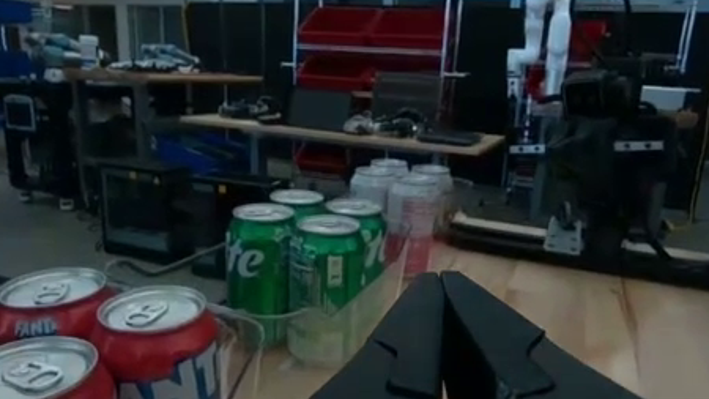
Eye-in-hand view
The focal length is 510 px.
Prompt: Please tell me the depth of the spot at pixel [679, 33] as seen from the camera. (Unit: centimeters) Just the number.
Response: 392.3

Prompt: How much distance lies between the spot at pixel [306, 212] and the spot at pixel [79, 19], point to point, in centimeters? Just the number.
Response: 574.9

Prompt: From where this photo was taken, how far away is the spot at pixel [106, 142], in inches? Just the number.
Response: 147.5

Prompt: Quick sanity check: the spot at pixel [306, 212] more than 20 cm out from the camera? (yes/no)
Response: Yes

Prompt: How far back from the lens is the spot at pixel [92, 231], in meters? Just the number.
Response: 3.526

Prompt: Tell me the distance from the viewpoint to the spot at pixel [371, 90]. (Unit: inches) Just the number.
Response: 133.2

